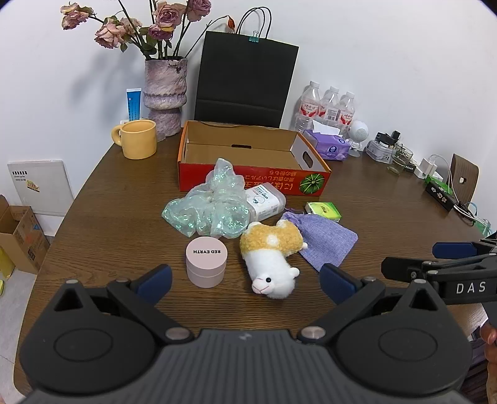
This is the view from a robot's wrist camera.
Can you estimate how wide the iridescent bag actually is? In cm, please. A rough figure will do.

13

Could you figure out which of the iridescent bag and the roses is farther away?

roses

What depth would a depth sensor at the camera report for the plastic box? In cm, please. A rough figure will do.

42

